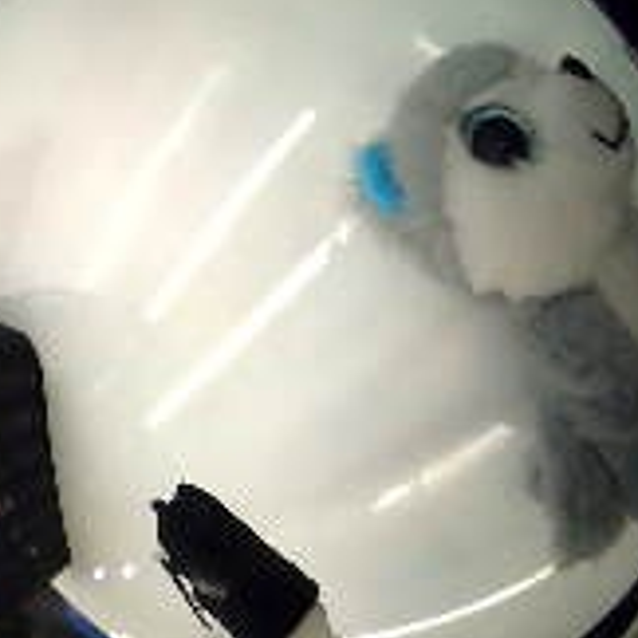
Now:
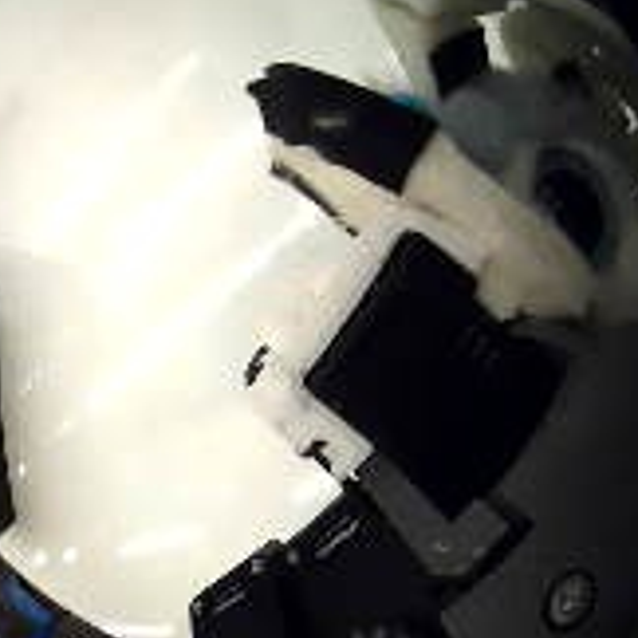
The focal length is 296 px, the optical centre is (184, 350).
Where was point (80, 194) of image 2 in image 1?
[116, 229]
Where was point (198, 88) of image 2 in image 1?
[240, 89]
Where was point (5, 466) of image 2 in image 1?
[59, 509]
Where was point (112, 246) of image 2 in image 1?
[157, 288]
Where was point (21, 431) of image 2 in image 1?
[73, 478]
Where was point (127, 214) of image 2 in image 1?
[172, 250]
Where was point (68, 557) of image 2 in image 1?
[125, 598]
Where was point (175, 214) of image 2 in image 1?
[230, 247]
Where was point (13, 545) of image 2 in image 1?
[69, 579]
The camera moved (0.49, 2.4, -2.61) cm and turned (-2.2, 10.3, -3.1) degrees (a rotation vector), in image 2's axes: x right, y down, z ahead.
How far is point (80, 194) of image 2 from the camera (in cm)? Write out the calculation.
Match in image 1: (116, 229)
Lens distortion: too large to triangulate
Estimated depth ≈ 17.6 cm
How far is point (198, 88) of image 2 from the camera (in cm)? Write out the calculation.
Match in image 1: (240, 89)
Lens distortion: too large to triangulate
Estimated depth ≈ 13.0 cm
